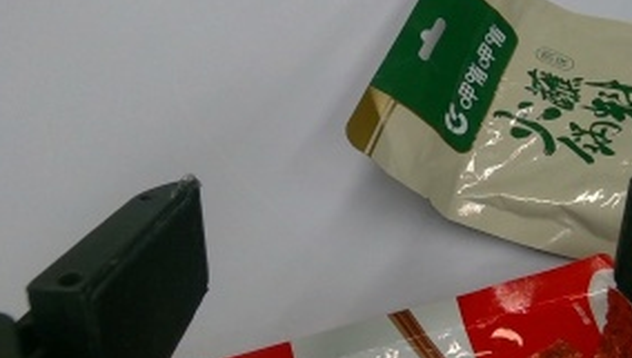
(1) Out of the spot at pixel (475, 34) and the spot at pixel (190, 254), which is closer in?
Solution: The spot at pixel (190, 254)
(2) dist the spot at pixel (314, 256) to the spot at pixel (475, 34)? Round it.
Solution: Roughly 12 cm
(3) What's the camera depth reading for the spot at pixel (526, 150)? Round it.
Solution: Roughly 18 cm
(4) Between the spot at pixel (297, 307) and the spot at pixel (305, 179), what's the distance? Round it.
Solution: Roughly 5 cm
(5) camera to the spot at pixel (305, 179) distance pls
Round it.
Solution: Roughly 20 cm
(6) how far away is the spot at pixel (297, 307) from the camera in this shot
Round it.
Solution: Roughly 18 cm
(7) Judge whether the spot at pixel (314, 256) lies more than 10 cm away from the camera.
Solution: Yep
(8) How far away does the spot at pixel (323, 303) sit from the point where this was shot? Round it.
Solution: Roughly 18 cm
